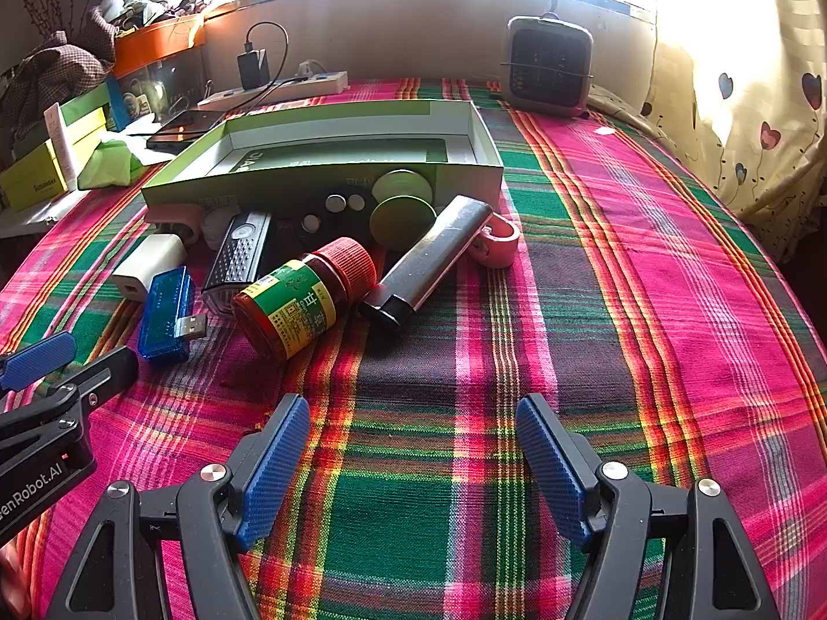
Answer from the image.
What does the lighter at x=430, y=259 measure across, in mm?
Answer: 20 mm.
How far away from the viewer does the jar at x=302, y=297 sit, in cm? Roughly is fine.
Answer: 13 cm.
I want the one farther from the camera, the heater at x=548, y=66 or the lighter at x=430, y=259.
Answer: The heater.
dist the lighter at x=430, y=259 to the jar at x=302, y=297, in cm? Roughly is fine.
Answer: 6 cm.
